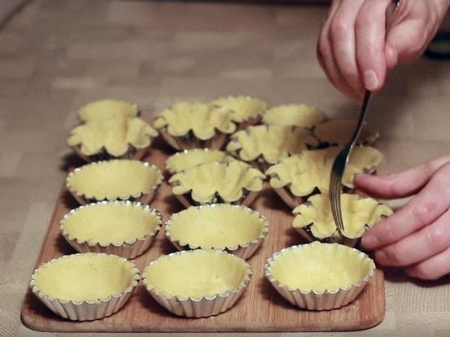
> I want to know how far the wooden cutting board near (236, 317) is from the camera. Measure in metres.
About 1.157 metres from the camera.
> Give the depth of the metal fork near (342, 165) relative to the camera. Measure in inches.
I'd estimate 48.1 inches.
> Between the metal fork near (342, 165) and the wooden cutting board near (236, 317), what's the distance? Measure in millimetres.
It comes to 150 millimetres.
